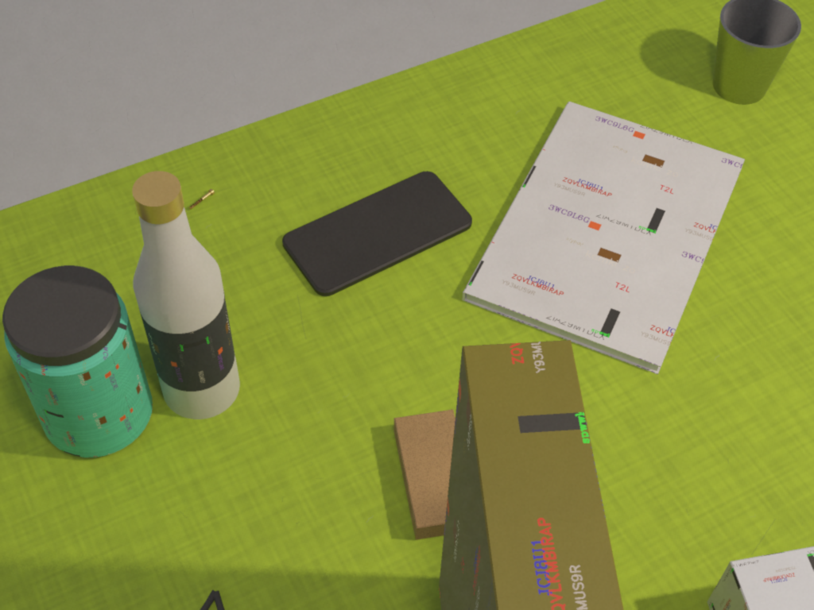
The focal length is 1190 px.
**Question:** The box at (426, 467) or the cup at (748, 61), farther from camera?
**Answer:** the cup

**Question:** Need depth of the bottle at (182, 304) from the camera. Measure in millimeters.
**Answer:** roughly 799 mm

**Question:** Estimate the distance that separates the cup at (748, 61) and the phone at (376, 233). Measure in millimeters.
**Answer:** roughly 376 mm

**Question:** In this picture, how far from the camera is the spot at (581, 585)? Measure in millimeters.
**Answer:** roughly 520 mm

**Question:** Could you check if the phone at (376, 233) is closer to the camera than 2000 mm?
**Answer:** yep

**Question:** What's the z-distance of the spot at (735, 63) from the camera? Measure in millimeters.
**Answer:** roughly 1088 mm

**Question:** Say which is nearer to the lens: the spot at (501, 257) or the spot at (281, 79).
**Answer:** the spot at (501, 257)

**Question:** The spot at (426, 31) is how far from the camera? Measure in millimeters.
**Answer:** roughly 2443 mm

